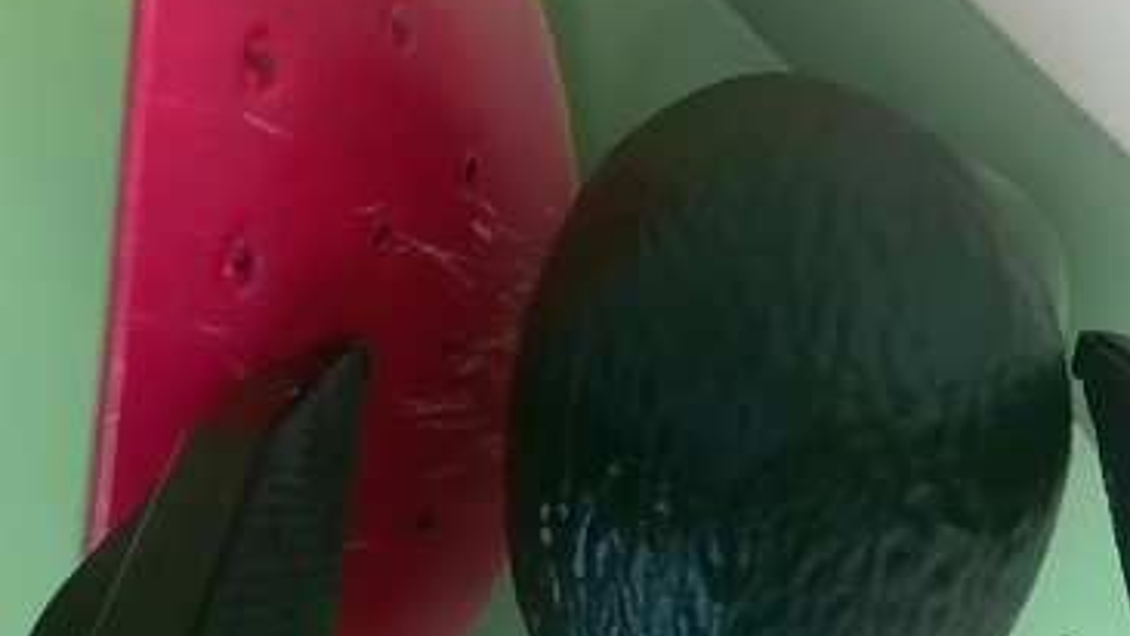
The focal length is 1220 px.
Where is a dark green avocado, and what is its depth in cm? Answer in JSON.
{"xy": [791, 464], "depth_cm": 10.3}
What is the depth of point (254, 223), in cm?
11.0
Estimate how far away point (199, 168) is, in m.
0.104
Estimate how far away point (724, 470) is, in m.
0.104
